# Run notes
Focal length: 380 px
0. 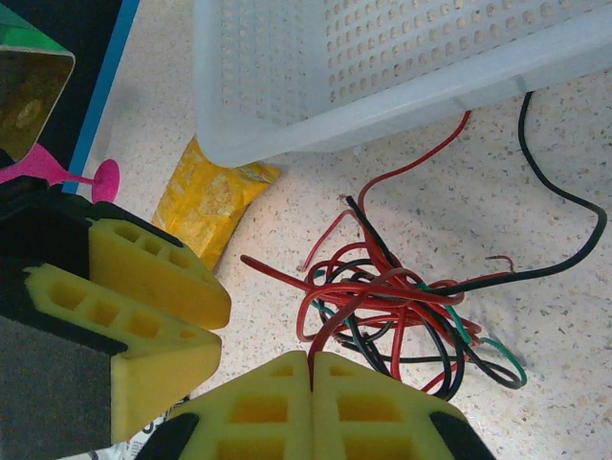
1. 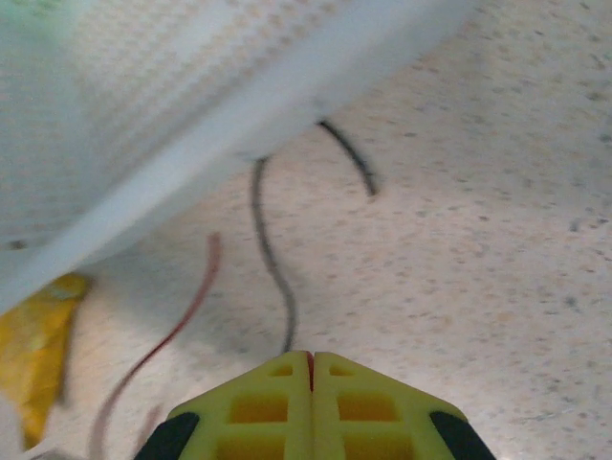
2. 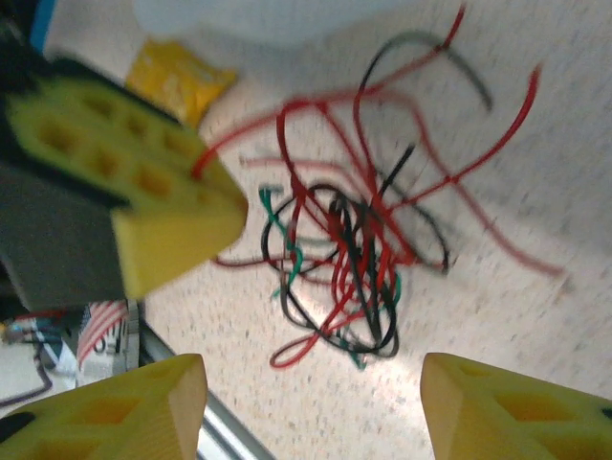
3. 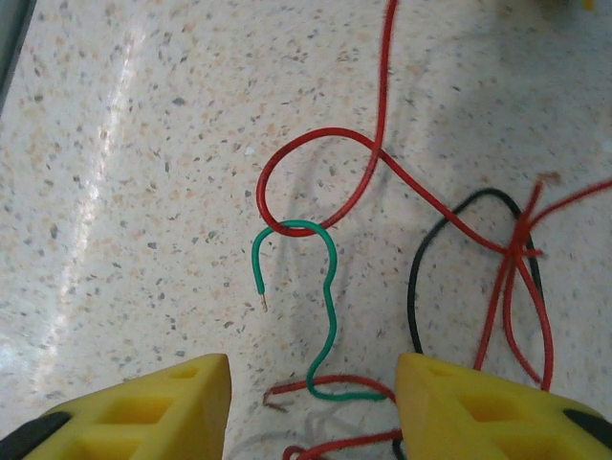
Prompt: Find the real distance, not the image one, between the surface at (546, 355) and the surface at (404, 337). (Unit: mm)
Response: 75

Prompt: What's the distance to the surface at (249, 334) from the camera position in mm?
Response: 161

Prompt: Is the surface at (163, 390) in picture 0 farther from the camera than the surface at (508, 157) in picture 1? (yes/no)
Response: No.

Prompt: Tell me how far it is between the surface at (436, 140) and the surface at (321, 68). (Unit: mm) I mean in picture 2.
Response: 103

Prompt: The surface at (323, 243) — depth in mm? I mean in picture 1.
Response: 207

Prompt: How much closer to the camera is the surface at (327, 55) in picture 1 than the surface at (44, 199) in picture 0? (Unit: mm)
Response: 52

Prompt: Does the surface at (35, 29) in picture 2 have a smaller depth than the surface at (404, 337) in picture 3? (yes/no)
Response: No.

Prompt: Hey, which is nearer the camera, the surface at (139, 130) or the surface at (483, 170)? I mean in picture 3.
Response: surface at (139, 130)

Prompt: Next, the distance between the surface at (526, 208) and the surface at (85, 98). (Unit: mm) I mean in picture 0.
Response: 670

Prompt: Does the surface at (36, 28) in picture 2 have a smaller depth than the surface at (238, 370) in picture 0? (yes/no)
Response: No.

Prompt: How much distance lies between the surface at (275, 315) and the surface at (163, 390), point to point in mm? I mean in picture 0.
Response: 211

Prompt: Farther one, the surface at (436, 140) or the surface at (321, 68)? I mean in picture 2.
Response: surface at (321, 68)

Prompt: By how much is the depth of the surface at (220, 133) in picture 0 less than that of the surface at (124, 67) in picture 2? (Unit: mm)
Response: 163

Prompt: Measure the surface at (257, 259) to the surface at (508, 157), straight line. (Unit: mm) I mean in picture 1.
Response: 144

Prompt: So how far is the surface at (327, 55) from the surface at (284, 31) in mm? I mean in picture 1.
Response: 137

